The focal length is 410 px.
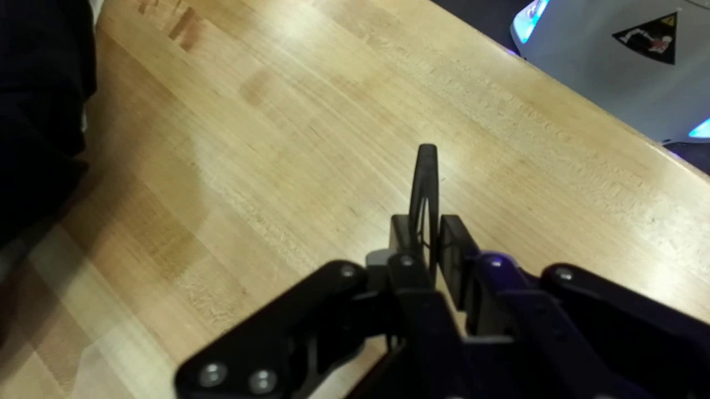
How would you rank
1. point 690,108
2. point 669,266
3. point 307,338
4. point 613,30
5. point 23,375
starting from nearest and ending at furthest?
point 307,338 < point 669,266 < point 23,375 < point 613,30 < point 690,108

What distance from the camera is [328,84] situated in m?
0.255

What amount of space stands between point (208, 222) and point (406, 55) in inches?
6.20

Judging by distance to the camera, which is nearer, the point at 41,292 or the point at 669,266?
the point at 669,266

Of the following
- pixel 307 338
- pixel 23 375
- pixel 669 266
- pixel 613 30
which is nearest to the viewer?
pixel 307 338

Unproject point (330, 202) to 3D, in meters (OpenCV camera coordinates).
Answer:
(-0.015, 0.002, 0.232)

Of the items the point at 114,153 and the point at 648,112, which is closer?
the point at 114,153

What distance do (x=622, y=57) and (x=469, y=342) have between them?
0.251m

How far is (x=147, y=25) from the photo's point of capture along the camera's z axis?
0.285m

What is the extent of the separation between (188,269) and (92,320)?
6.1 cm

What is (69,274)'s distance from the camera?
23.8cm

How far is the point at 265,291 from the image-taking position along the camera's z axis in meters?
0.222

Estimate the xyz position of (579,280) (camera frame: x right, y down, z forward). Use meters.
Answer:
(0.064, 0.023, 0.116)

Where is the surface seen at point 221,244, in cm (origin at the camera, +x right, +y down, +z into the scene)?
(-7.7, 2.6, 23.2)

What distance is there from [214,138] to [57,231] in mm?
110

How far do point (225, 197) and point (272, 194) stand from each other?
2.9 centimetres

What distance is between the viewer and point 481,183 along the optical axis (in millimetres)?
226

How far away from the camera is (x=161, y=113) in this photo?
0.861 feet

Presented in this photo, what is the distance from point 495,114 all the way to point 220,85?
6.81 inches

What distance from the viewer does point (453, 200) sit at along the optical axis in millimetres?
225

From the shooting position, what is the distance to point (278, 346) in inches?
3.48

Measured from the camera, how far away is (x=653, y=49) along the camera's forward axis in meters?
0.238
